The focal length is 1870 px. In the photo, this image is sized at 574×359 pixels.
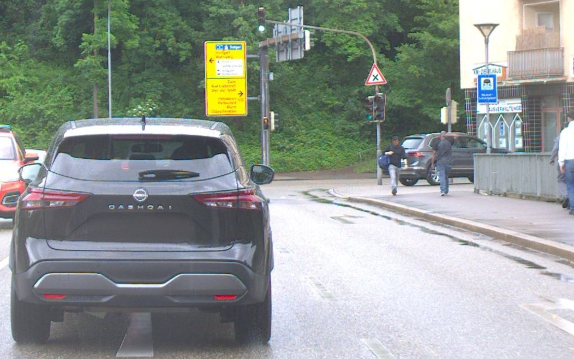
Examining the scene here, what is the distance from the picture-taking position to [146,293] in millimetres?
12076

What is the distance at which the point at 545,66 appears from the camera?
60.1 m

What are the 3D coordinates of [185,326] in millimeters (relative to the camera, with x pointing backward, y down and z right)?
(-12172, 951, -658)

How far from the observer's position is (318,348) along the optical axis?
12905mm

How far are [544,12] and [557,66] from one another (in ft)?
9.00

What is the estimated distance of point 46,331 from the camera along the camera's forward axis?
12.1 m

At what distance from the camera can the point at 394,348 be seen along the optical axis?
513 inches

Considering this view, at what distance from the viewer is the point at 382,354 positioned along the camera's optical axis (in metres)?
12.5

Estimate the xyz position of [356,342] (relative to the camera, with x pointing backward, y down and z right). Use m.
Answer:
(-13.32, 1.15, 0.49)

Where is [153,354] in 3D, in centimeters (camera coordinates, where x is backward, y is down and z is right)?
(-1239, 116, -88)

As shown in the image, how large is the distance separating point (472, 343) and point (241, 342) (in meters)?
1.65

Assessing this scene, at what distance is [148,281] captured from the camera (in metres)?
12.1

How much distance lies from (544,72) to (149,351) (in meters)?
48.8

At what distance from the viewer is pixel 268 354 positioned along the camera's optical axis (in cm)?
1254

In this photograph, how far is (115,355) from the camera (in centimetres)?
1245
